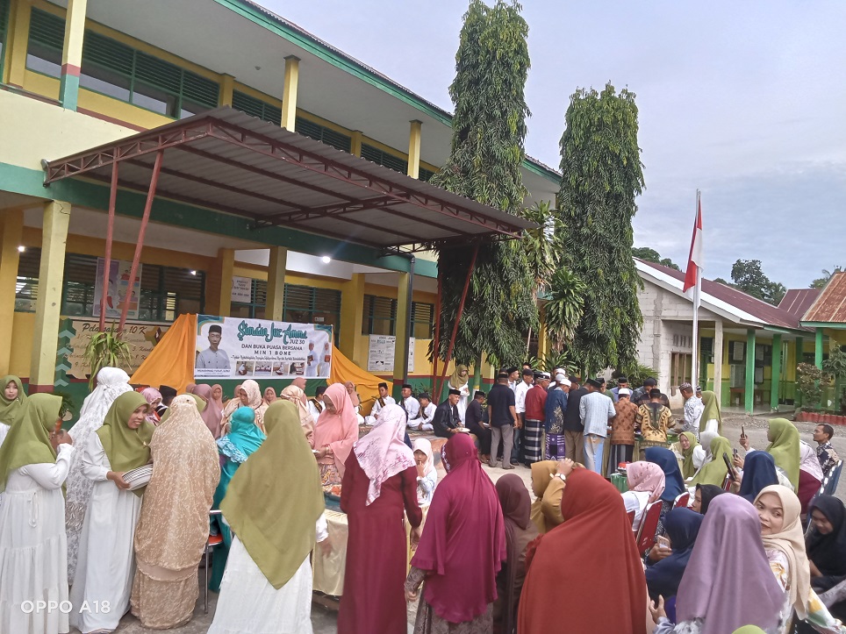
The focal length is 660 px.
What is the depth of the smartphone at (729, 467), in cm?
400.0
